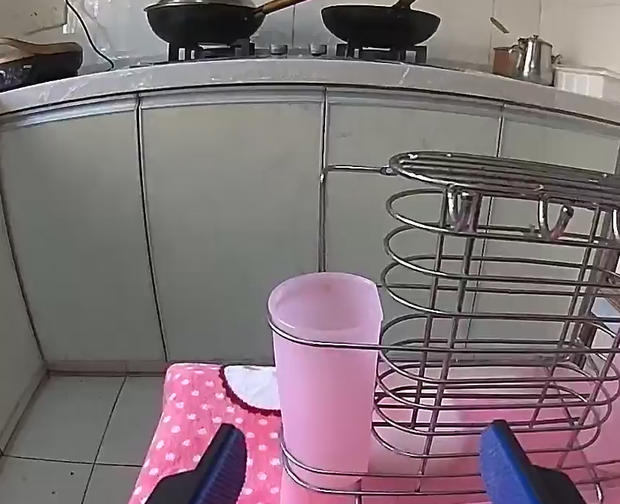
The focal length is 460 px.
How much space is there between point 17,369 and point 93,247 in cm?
38.3

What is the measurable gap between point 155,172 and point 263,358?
534 millimetres

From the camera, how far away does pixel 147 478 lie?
0.301 meters

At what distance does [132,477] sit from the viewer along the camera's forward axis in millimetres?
849

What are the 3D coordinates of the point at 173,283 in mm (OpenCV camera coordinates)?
(-322, 67, 1060)

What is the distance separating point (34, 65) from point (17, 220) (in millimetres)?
370

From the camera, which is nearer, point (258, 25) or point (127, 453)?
point (127, 453)

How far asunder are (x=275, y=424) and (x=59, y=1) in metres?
1.588

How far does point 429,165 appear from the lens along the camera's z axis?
20.4 cm

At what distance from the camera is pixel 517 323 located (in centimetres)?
116.4

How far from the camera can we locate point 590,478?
0.824 feet

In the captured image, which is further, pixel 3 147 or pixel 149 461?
pixel 3 147

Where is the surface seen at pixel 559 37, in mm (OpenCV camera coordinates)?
(781, -736, 1250)

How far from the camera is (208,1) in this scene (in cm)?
102.7

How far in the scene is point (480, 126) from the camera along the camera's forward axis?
3.132ft

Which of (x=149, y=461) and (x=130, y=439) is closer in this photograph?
(x=149, y=461)

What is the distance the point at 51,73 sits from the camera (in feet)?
3.075

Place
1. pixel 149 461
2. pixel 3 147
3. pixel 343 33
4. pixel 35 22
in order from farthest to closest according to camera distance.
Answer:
pixel 35 22
pixel 343 33
pixel 3 147
pixel 149 461

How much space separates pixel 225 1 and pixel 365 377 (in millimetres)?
1089

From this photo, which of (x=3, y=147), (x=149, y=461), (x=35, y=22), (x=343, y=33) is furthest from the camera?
(x=35, y=22)

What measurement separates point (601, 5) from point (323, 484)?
4.626 feet

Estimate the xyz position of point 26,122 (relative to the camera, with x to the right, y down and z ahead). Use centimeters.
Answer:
(-64.7, -31.2, 88.6)

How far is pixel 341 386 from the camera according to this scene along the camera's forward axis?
0.750 ft
